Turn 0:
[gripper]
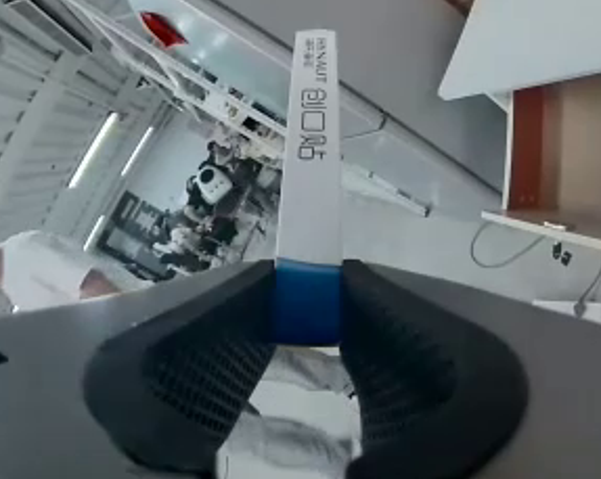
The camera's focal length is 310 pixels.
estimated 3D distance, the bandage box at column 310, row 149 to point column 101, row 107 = 5.275 meters.
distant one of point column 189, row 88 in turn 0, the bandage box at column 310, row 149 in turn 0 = Point column 189, row 88 in turn 0.
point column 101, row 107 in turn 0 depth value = 4.062 meters.
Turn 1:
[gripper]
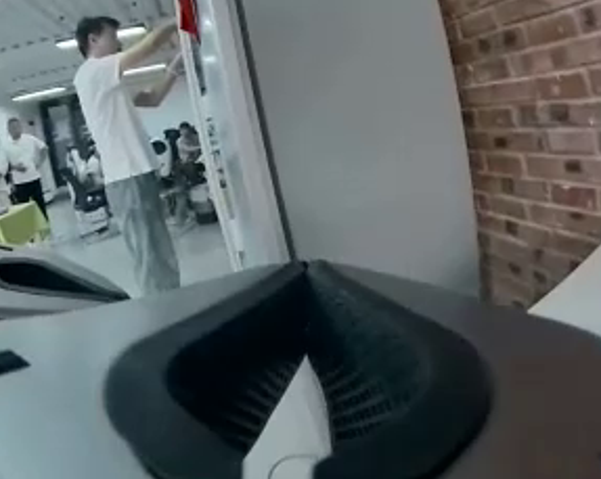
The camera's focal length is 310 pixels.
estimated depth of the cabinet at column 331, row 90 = 0.557 meters.
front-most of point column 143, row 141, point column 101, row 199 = Point column 143, row 141.
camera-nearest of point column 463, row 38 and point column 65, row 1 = Point column 463, row 38.
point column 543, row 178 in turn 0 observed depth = 0.557 meters.
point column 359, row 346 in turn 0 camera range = 0.105 meters.
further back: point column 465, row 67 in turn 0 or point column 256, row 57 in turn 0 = Point column 256, row 57 in turn 0.
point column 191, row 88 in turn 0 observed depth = 1.932 meters.
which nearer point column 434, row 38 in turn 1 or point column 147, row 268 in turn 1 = Point column 434, row 38 in turn 1.
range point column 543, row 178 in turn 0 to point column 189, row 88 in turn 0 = 2.076 meters.
